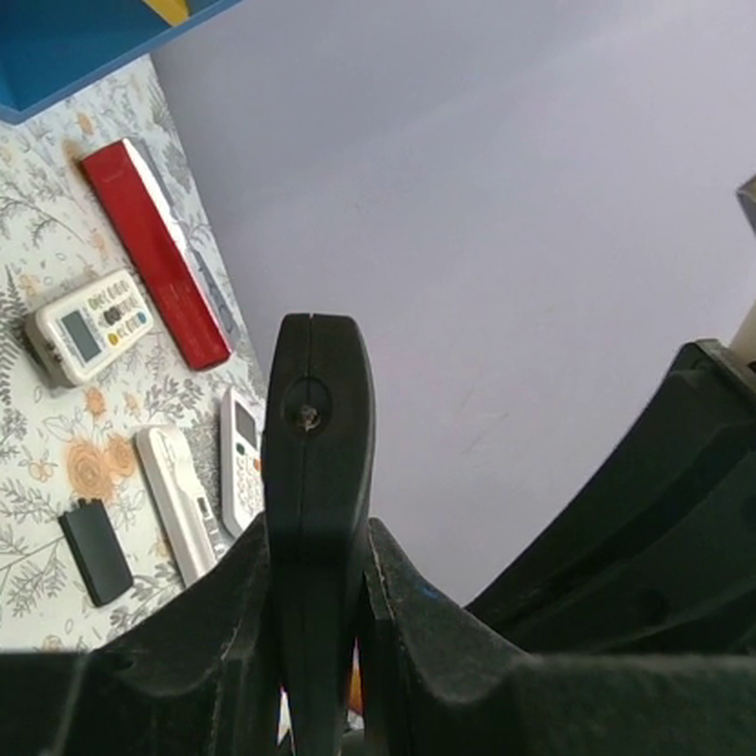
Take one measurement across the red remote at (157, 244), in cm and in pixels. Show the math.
Actual size ≈ 18.7 cm
Endpoints: (106, 146), (220, 364)
Size in the image = √((220 − 106)² + (364 − 146)²) = 246 px
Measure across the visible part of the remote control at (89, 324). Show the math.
Actual size ≈ 4.8 cm
Endpoints: (73, 291), (109, 363)
Size in the image = √((109 − 73)² + (363 − 291)²) = 80 px
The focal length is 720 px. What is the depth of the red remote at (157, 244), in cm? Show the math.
Depth = focal length × actual size / size in the image = 720 × 18.7 / 246 = 54.7 cm
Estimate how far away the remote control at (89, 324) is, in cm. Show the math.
Depth = focal length × actual size / size in the image = 720 × 4.8 / 80 = 43.2 cm
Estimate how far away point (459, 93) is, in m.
0.752
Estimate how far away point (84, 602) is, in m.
0.387
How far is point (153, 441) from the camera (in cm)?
48.4
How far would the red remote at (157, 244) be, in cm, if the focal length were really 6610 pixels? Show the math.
Depth = focal length × actual size / size in the image = 6610 × 18.7 / 246 = 502.5 cm
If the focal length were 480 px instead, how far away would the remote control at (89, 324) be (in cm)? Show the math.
Depth = focal length × actual size / size in the image = 480 × 4.8 / 80 = 28.8 cm
